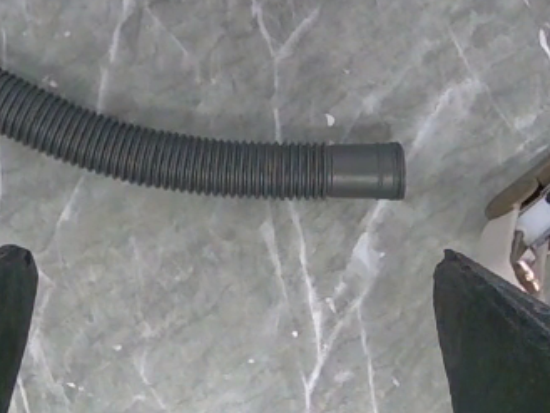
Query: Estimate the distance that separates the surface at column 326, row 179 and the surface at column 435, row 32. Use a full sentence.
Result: The straight-line distance between the surface at column 326, row 179 and the surface at column 435, row 32 is 8.5 cm.
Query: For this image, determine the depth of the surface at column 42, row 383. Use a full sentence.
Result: The distance between the lens and the surface at column 42, row 383 is 32.2 cm.
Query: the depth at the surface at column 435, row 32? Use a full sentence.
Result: The distance from the camera to the surface at column 435, row 32 is 31.7 cm.
